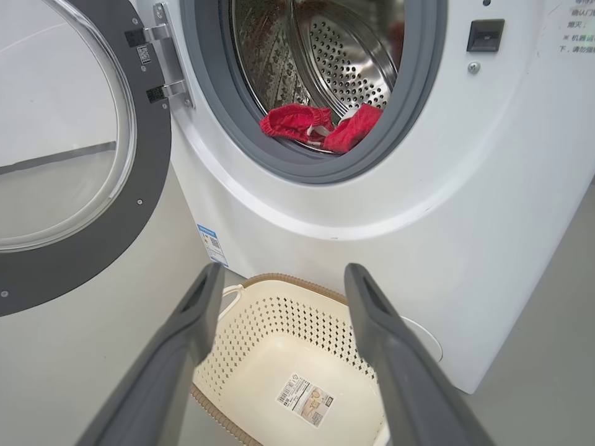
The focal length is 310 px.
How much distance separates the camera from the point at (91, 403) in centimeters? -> Looking through the camera, the point at (91, 403) is about 48.8 centimeters away.
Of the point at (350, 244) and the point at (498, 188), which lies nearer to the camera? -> Weighing the point at (350, 244) against the point at (498, 188) for camera distance, the nearer is the point at (498, 188).
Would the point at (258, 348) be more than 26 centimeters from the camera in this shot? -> yes
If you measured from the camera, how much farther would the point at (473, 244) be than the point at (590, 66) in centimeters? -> Relative to the camera, the point at (473, 244) is deeper than the point at (590, 66) by 11.7 centimeters.
